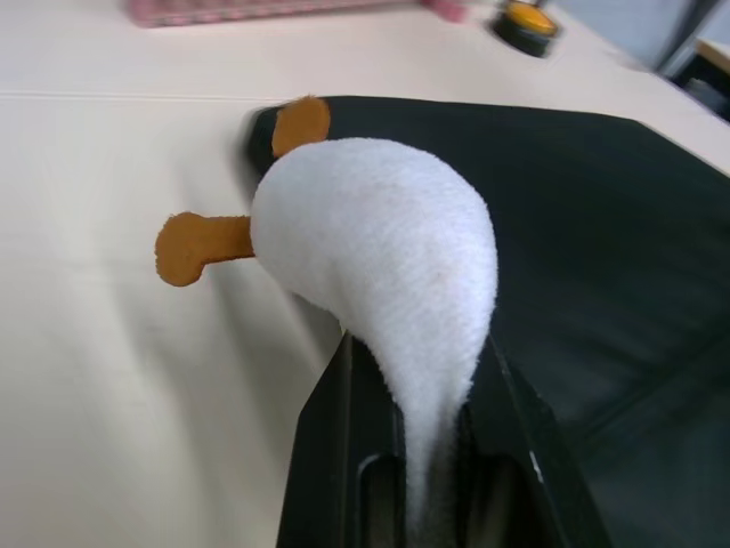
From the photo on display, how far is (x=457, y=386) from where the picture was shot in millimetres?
61

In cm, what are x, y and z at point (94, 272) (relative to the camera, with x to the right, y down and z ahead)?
(-11.1, 0.0, 18.2)

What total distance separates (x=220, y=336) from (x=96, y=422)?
5.1 cm

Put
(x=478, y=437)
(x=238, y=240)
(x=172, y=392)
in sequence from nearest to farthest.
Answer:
(x=478, y=437), (x=238, y=240), (x=172, y=392)

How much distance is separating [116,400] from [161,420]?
0.055 feet

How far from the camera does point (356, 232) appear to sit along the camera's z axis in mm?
69

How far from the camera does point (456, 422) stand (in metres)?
0.062

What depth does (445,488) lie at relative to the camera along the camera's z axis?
6.3cm

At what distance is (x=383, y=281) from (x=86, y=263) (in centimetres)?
16.8

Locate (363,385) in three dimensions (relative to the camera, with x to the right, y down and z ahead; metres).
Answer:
(0.000, 0.016, 0.063)

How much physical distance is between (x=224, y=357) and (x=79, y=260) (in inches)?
2.95

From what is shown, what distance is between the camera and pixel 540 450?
5.6cm

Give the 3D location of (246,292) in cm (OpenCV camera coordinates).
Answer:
(-5.2, 0.9, 19.7)

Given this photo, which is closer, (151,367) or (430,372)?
(430,372)

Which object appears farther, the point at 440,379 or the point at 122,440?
the point at 122,440

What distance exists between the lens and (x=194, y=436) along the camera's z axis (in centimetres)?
15.0

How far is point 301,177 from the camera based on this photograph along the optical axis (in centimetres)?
8.5

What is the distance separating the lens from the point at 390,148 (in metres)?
0.081

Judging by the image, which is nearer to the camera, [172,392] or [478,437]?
[478,437]

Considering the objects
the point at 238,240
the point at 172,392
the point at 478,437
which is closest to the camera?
the point at 478,437

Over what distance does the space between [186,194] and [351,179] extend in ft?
0.581

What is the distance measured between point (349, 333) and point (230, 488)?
0.101 m

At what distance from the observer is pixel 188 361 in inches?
6.58
